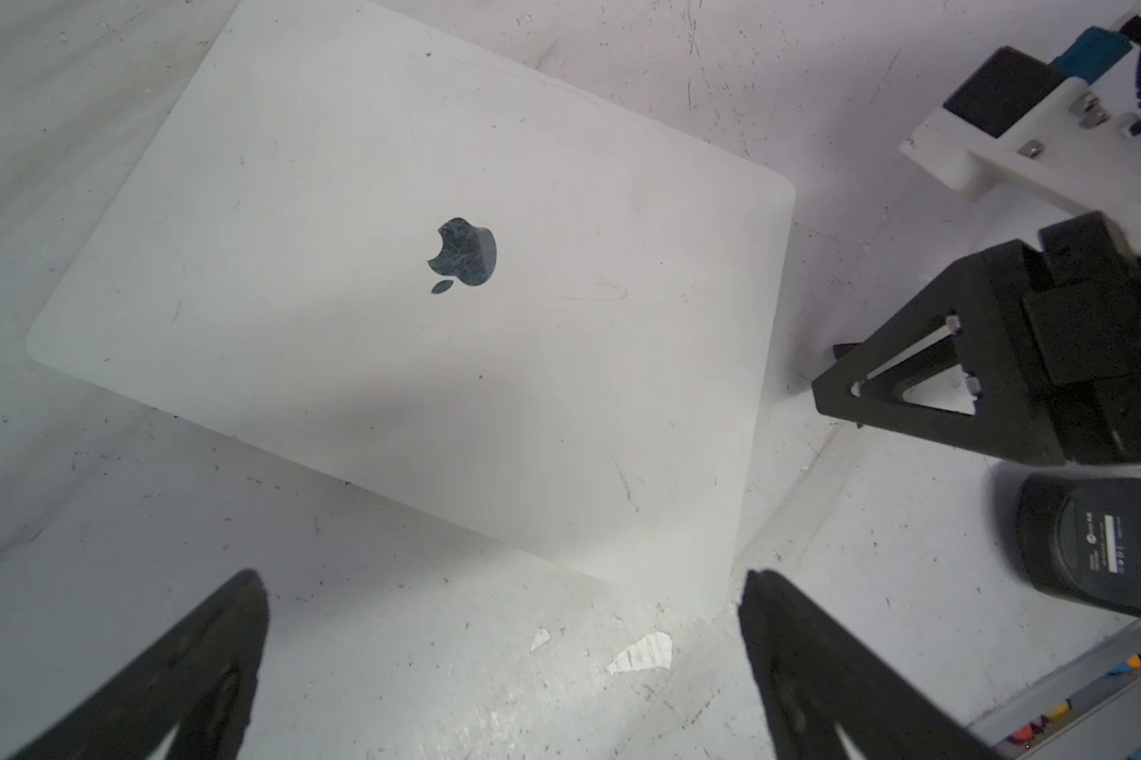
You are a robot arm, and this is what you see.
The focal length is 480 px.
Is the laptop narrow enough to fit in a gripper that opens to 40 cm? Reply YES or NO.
YES.

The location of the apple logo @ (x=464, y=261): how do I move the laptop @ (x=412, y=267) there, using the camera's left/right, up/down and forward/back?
Right by 2.3 cm / up by 0.3 cm / forward by 0.4 cm.

